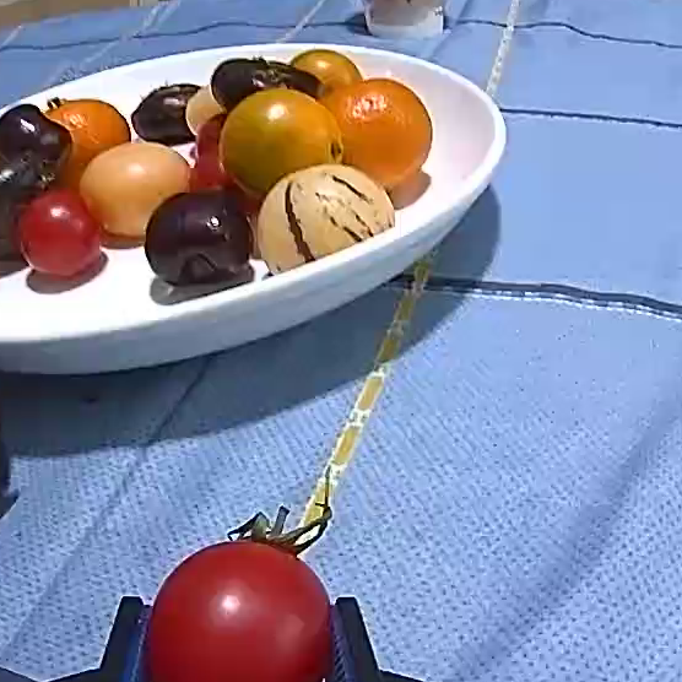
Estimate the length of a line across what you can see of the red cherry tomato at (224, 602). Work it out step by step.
Actual size ≈ 2.7 cm
Endpoints: (154, 600), (330, 606)
Size in pixels = sqrt((330 - 154)^2 + (606 - 600)^2) = 176 px
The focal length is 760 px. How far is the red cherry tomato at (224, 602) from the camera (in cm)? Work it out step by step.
Depth = focal length * actual size / size in pixels = 760 * 2.7 / 176 = 11.7 cm
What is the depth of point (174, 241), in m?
0.226
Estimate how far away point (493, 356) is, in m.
0.208
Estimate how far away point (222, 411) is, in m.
0.209
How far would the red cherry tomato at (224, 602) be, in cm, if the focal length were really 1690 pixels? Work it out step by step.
Depth = focal length * actual size / size in pixels = 1690 * 2.7 / 176 = 25.9 cm
